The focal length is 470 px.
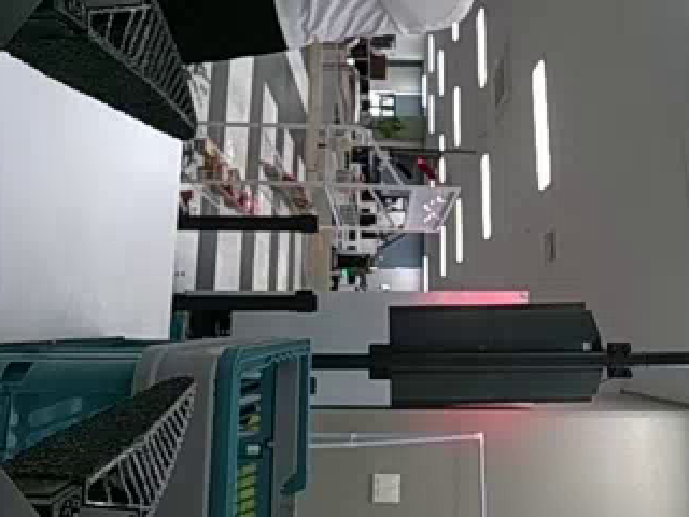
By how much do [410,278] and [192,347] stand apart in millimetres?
5646

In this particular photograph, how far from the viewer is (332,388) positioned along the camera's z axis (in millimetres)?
2265

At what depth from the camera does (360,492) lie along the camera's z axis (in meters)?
2.14

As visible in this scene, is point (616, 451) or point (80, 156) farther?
point (616, 451)

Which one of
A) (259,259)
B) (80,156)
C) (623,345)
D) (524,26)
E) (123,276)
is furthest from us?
(524,26)

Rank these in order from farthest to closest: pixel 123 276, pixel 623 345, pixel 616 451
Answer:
pixel 616 451, pixel 623 345, pixel 123 276

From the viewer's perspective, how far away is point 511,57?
5.29 metres

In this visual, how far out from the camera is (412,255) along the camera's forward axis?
19.504 ft

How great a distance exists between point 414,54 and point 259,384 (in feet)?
20.82

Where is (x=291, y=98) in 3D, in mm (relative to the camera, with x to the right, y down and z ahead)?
(-605, -1882, 5522)

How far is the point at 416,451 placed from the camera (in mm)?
2150

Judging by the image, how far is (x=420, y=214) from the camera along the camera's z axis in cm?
220.3

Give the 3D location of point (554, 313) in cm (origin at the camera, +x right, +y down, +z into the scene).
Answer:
(72.9, 19.1, 155.9)

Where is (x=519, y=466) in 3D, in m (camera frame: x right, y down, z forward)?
(0.814, 0.964, 2.092)

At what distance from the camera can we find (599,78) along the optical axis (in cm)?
320.9

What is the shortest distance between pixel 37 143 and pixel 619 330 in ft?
10.59

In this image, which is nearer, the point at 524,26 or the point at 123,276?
the point at 123,276

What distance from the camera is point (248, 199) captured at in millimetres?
2286

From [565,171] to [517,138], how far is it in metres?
1.39

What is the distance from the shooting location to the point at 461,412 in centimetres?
215.3

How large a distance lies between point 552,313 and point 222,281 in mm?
2378

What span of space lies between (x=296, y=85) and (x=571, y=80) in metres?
3.24

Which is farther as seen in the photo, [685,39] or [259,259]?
[259,259]
